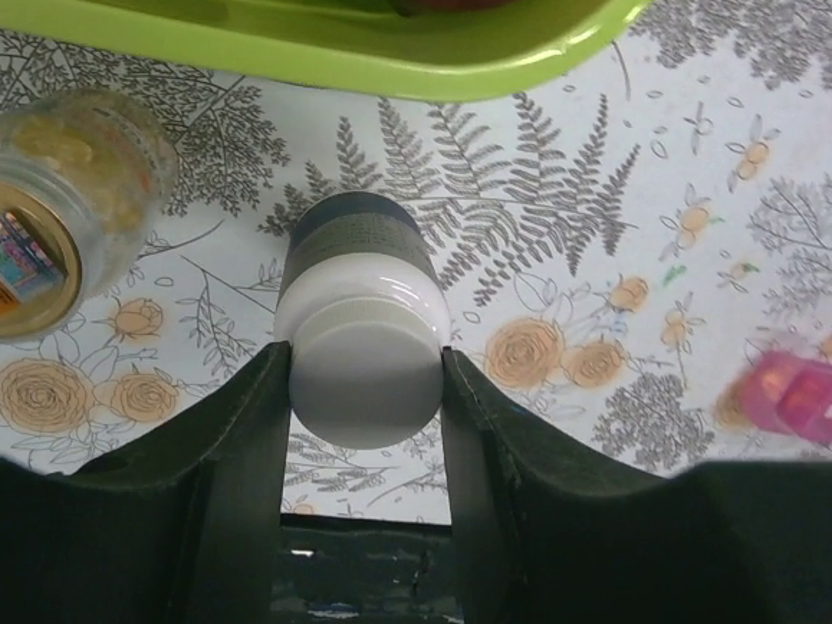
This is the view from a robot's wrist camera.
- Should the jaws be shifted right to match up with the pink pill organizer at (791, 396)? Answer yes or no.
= Yes.
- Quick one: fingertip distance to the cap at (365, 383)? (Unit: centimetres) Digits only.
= 1.3
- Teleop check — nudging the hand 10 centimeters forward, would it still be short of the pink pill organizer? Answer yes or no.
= No.
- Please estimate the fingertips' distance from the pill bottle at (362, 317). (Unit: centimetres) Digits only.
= 2.2
